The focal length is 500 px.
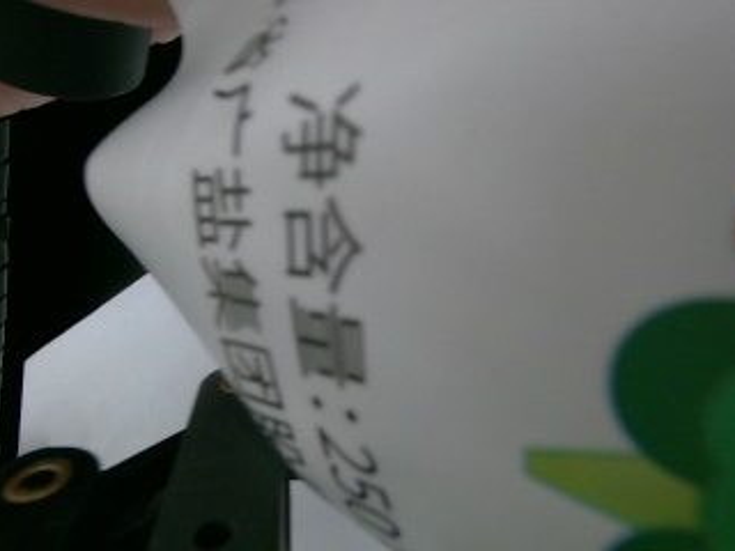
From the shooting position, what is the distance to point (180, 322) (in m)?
0.33

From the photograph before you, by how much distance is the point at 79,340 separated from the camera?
0.37 m

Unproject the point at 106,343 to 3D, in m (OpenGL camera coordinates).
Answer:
(-0.183, -0.048, -0.351)

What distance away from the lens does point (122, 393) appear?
0.986 feet

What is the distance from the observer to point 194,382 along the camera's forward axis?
0.28 meters

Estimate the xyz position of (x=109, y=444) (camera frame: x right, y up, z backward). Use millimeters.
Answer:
(-141, -93, -273)

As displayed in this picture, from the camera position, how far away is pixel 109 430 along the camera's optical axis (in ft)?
0.92

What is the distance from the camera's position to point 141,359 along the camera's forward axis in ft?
1.04

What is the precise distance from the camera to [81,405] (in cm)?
31.0

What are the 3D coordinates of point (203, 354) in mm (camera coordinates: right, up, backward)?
(-97, -47, -295)

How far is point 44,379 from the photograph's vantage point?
1.156 feet

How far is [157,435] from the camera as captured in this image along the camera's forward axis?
261mm
